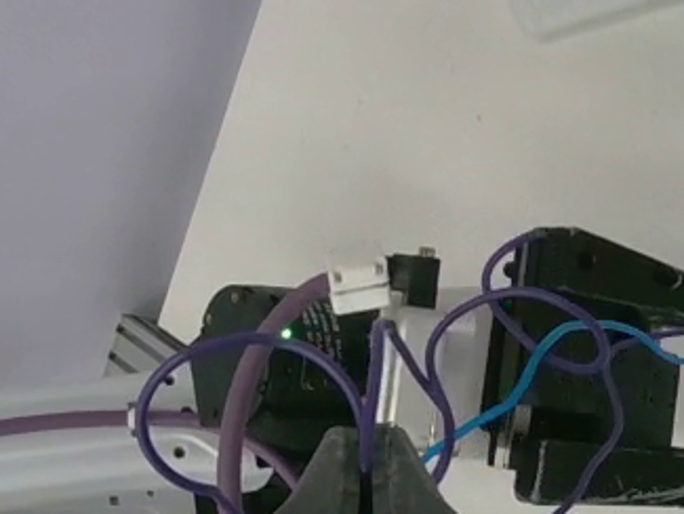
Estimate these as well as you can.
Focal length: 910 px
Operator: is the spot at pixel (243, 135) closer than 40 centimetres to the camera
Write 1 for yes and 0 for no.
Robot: 0
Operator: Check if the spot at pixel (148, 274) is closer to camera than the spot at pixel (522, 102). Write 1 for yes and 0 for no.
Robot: 0
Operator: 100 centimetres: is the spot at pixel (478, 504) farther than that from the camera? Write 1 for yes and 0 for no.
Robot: 0
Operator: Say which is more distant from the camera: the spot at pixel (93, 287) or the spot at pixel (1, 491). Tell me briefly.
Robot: The spot at pixel (93, 287), I'd say.
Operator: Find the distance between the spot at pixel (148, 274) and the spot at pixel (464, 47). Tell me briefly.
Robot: Around 42.2 centimetres, point to point.
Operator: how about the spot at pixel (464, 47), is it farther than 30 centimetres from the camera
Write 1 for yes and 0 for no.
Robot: 1
